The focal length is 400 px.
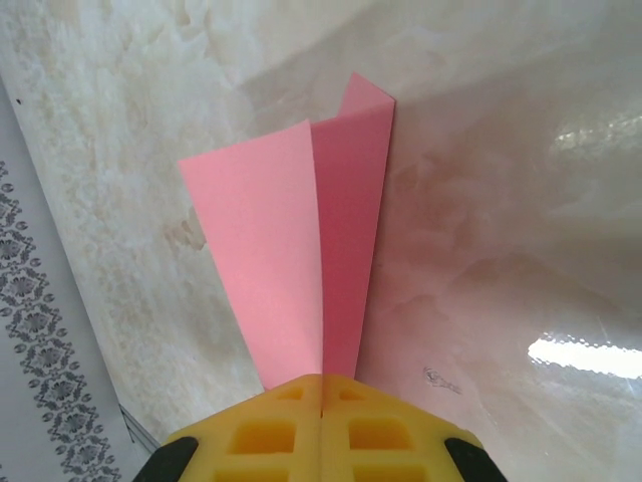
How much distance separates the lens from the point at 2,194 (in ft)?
1.879

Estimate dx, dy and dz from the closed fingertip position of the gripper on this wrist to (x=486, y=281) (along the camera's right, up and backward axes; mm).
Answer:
(45, 25, -16)

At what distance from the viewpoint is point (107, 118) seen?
0.956 ft

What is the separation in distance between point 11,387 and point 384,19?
2.352 ft

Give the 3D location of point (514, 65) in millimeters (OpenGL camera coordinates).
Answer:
(44, 41, -89)

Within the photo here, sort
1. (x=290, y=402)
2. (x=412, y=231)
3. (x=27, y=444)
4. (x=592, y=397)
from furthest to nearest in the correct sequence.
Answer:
(x=27, y=444) → (x=412, y=231) → (x=592, y=397) → (x=290, y=402)

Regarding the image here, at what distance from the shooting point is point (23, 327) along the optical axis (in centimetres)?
58.3

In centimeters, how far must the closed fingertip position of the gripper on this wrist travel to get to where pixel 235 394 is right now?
19.2

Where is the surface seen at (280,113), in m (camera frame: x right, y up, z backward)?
(-0.016, 0.050, -0.151)

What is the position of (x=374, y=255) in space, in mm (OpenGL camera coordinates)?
(18, -4, -137)

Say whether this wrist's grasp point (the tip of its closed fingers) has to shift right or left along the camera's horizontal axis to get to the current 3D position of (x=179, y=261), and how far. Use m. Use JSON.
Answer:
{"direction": "left", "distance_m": 0.098}

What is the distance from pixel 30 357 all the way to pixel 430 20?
710 mm

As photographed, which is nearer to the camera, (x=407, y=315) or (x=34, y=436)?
(x=407, y=315)

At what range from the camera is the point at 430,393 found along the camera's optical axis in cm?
13.7

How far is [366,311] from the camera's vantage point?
0.148 meters

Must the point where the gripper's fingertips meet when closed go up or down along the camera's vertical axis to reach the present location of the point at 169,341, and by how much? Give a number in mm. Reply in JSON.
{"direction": "down", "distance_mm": 48}

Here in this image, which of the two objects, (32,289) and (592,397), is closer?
(592,397)

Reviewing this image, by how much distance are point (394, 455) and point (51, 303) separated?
69.4 cm

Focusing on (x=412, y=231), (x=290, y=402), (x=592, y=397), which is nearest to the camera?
(x=290, y=402)

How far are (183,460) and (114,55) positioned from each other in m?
0.268

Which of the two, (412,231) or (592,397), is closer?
(592,397)

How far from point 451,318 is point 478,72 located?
0.070m

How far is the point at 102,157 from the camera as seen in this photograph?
1.069ft

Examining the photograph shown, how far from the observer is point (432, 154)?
0.110 m

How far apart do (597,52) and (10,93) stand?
0.694 metres

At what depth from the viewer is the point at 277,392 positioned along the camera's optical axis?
0.263 ft

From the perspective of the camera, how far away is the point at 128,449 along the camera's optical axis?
65.4cm
